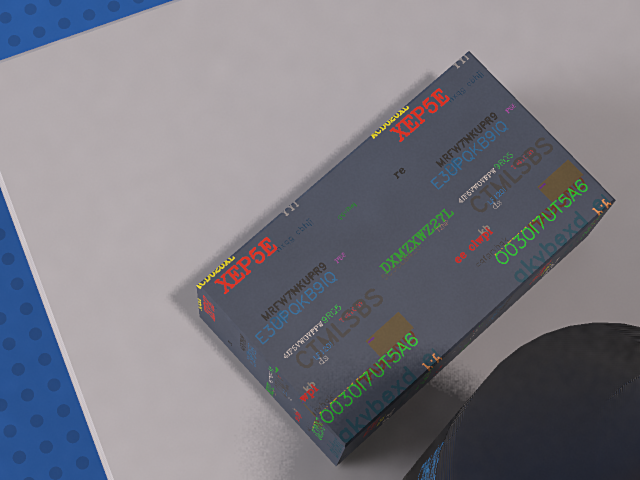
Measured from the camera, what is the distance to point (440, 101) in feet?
1.817

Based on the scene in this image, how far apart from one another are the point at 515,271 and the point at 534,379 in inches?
6.75

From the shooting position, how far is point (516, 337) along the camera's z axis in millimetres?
584

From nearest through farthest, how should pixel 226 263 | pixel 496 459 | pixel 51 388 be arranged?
pixel 496 459 < pixel 226 263 < pixel 51 388

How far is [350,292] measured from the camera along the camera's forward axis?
1.754 ft

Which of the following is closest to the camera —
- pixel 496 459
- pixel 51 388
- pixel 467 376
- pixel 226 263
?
pixel 496 459

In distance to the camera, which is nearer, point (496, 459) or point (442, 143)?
point (496, 459)

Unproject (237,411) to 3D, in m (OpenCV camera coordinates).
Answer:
(-0.029, 0.060, 0.572)

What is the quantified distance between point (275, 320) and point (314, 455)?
0.064 metres

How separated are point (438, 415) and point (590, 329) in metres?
0.193

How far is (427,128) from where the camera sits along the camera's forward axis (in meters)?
0.551

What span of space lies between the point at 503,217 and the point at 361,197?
48 millimetres

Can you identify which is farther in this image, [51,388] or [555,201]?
[51,388]

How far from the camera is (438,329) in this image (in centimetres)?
53.3

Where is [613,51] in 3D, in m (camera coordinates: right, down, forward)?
(0.111, -0.071, 0.615)

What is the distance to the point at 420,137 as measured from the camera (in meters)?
0.550

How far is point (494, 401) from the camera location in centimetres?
37.8

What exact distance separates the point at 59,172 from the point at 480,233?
0.519 feet

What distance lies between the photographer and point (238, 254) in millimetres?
536

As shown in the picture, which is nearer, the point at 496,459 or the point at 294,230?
the point at 496,459

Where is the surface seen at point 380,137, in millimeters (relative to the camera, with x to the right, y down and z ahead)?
(20, -35, 549)

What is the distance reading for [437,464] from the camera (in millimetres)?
420

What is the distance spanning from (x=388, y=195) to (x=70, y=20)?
2.841 feet
